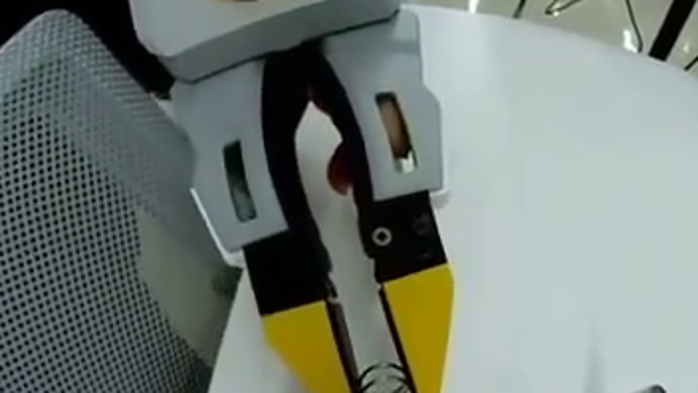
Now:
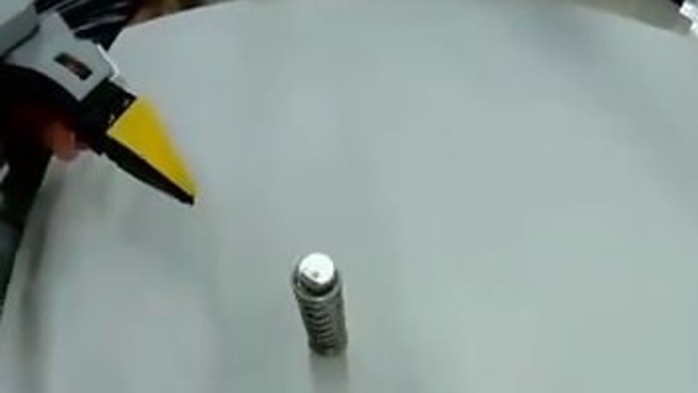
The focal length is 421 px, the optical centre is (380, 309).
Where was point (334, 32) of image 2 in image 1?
[598, 97]
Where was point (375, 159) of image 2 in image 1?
[643, 267]
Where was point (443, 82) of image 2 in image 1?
[690, 195]
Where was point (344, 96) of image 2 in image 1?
[617, 183]
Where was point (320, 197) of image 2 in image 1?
[601, 293]
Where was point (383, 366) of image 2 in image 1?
out of view
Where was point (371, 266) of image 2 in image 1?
[632, 375]
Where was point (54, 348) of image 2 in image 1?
hidden
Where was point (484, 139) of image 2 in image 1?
out of view
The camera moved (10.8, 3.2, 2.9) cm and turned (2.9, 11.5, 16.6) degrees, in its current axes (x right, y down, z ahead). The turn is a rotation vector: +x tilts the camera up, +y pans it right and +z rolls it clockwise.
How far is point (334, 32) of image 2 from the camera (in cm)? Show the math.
Same point in image 1: (598, 97)
Lens distortion: too large to triangulate
Estimated depth ≈ 30.2 cm
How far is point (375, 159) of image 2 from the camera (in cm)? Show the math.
Same point in image 1: (643, 267)
Lens distortion: too large to triangulate
Estimated depth ≈ 22.9 cm
